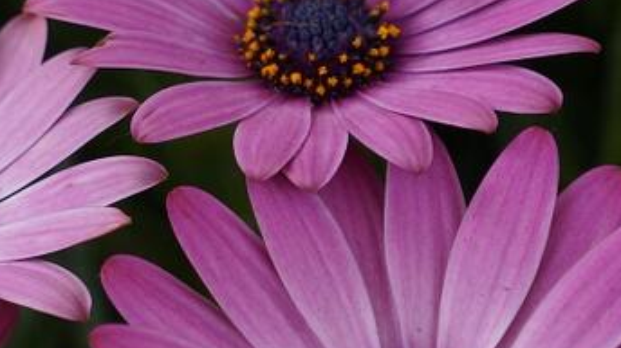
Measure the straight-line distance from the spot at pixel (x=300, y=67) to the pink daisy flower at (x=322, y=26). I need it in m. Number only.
0.005

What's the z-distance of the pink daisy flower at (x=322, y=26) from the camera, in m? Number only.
0.258

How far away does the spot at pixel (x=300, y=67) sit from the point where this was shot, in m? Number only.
0.257

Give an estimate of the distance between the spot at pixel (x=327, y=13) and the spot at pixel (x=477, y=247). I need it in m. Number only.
0.026

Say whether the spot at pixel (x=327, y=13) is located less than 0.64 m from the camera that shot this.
yes

